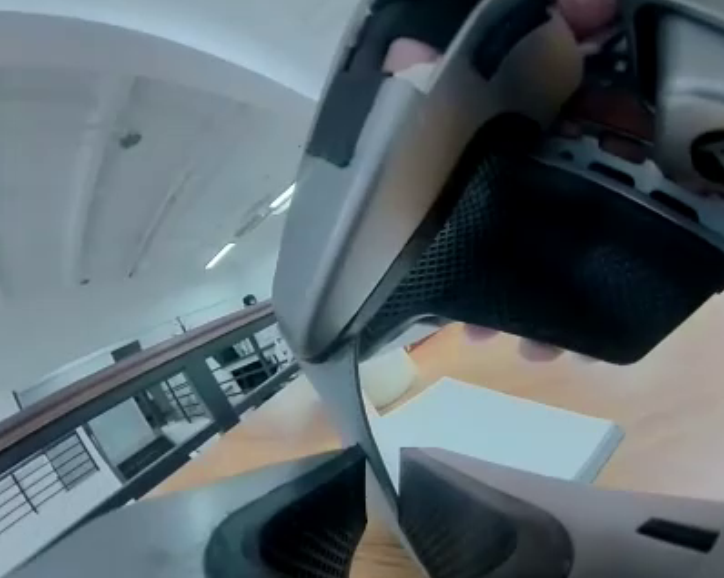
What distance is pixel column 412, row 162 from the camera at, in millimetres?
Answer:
64 millimetres
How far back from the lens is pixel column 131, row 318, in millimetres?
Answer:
4260 millimetres
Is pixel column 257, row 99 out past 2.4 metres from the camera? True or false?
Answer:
false
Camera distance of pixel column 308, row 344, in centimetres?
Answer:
9.1 centimetres
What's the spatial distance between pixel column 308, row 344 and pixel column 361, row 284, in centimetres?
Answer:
2.8 centimetres
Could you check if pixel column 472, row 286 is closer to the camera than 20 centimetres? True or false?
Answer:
true
